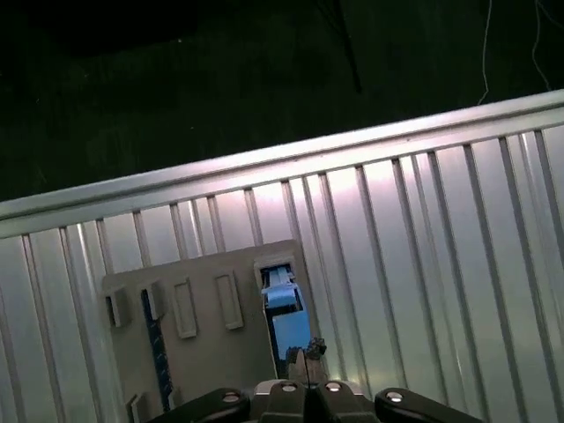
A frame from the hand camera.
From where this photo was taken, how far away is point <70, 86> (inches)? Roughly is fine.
I'd say 46 inches.
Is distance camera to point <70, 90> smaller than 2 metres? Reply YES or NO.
YES
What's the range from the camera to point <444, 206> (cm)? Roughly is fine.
Maybe 37 centimetres.
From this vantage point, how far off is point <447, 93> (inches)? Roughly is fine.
Close to 48 inches.
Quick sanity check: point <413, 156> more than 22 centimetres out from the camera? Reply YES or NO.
YES
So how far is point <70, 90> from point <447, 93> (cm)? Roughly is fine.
About 130 centimetres.
